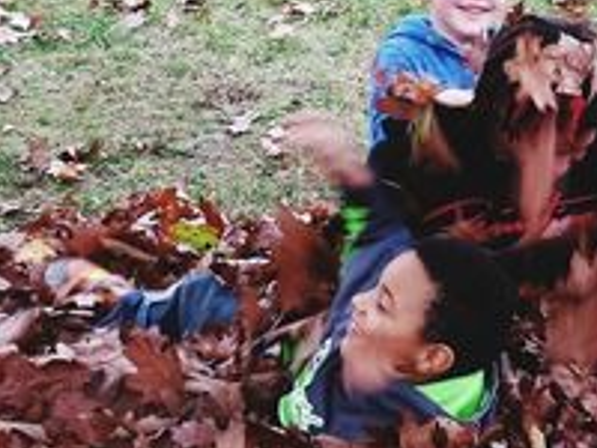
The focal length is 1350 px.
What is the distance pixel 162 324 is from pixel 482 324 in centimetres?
117

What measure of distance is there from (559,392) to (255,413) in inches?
32.4

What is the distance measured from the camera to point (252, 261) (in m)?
4.41

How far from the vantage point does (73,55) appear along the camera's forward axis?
23.0ft

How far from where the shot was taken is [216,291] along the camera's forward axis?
13.6 feet

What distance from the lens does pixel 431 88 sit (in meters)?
3.48

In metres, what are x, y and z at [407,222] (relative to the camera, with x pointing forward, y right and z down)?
(3.50, 0.28, 0.00)

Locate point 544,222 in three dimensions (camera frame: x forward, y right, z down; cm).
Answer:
(348, 64, 0)

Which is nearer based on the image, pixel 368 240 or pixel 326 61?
pixel 368 240

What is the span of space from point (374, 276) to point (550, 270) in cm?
50

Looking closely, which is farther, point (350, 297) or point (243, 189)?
point (243, 189)

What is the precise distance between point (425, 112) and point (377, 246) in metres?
0.40

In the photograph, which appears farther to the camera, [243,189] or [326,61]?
[326,61]

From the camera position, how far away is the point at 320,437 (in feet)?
11.2

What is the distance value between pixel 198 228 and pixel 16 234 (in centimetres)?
75

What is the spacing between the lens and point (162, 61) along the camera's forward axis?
689 cm

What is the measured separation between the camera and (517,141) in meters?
3.32

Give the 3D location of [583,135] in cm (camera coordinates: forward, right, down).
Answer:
(346, 74, -23)

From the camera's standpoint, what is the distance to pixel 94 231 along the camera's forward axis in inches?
185

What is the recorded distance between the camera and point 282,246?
4058 mm

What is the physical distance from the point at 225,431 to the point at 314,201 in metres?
2.11

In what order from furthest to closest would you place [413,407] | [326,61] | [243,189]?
[326,61], [243,189], [413,407]

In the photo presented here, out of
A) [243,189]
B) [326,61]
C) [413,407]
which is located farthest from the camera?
[326,61]
